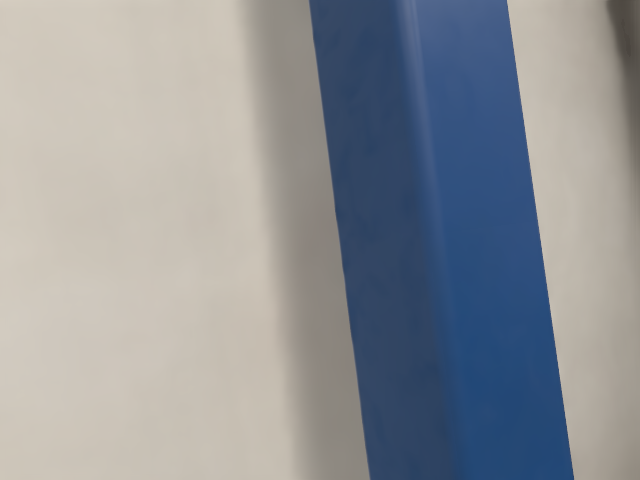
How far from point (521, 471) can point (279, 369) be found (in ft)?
0.796

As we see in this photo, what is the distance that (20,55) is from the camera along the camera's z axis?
298 millimetres

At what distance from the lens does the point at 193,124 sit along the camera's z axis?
363mm

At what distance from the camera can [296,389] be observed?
0.395 m

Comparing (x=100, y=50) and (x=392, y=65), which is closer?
(x=392, y=65)

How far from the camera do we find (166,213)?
344 millimetres

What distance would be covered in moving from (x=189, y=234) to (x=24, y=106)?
0.533ft

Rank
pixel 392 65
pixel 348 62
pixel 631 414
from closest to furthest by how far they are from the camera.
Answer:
pixel 392 65
pixel 348 62
pixel 631 414

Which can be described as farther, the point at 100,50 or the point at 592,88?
the point at 592,88

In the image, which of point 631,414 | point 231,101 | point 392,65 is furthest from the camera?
point 631,414

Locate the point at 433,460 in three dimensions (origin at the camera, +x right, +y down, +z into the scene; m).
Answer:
(0.060, 0.116, 0.194)

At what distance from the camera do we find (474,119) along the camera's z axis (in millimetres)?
203

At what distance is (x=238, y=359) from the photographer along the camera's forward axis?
0.366 metres

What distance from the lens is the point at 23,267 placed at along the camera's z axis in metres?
0.287

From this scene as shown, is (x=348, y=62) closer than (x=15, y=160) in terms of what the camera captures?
Yes

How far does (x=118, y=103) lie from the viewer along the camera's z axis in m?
0.331

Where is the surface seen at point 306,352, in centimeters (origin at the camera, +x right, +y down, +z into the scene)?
(-1.5, 12.4, 40.5)

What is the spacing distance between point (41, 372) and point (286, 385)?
0.706 ft

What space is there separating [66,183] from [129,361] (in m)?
0.160

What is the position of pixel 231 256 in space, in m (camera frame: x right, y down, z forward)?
(-0.089, 0.017, 0.372)

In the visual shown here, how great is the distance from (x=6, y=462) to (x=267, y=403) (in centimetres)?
20.7

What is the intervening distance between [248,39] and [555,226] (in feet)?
2.043

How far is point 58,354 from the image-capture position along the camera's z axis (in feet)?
0.964
